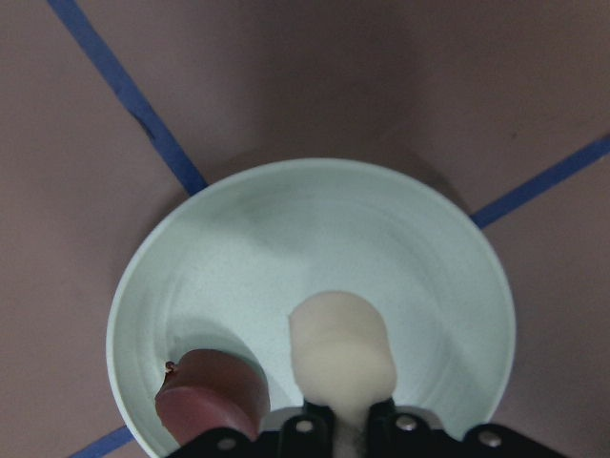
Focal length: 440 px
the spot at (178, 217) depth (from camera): 19.0 centimetres
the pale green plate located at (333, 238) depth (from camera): 21.9 centimetres
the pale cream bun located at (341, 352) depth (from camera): 14.1 centimetres
